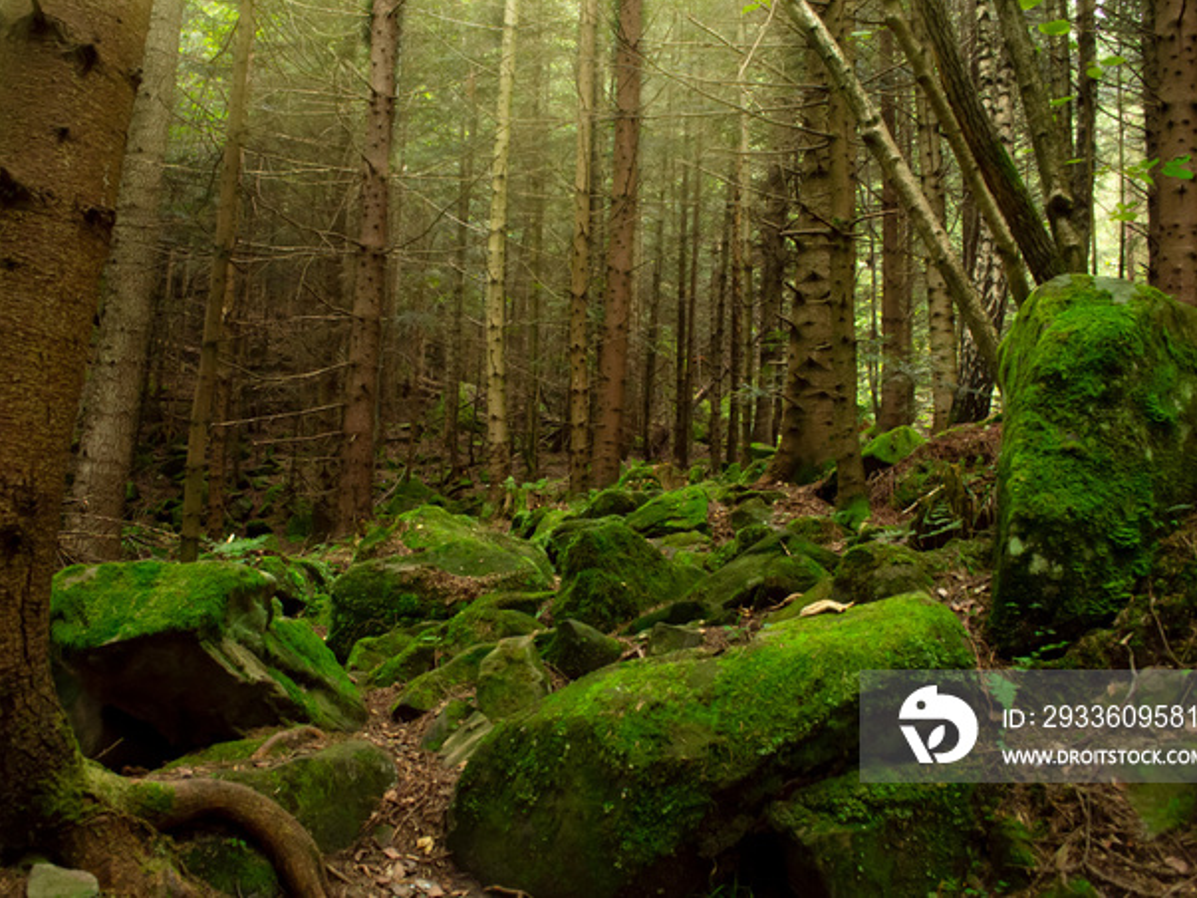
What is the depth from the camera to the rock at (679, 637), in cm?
440.2
